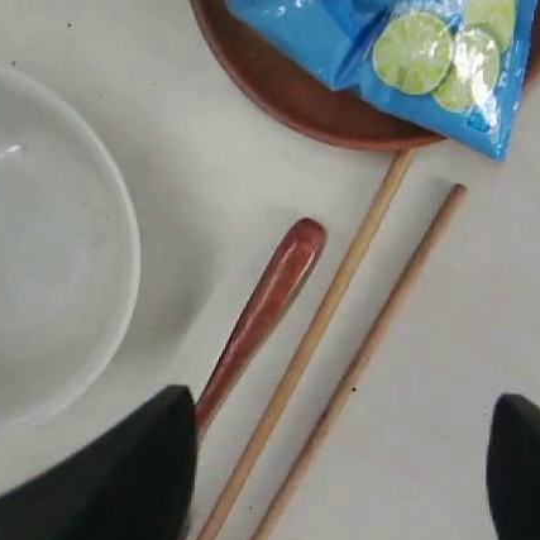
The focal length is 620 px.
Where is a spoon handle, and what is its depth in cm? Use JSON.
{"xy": [267, 310], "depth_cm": 25.2}
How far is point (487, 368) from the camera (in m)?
0.27
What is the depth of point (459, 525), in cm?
27.3
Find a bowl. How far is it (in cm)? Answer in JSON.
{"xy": [13, 242], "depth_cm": 25.5}
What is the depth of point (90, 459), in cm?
8.9
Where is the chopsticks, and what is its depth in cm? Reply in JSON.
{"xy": [315, 331], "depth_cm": 26.2}
